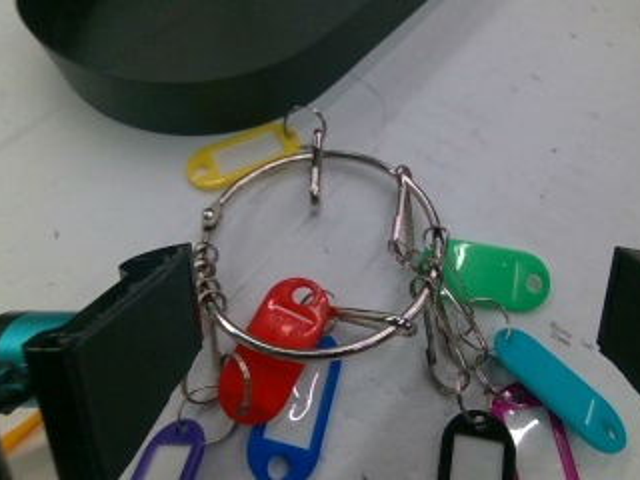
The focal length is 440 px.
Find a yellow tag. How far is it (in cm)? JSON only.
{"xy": [207, 175], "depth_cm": 17.7}
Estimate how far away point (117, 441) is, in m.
0.062
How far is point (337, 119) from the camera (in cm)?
19.6
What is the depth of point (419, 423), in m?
0.138
